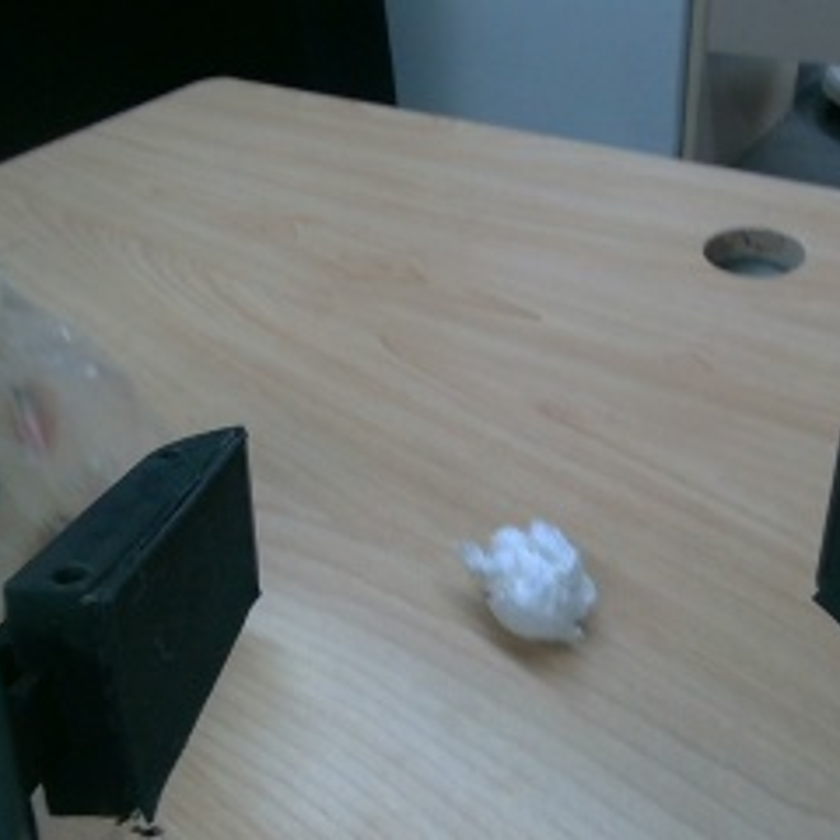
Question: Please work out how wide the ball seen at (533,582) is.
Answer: Approximately 2.9 cm

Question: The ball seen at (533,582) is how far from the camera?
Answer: Approximately 21.8 cm

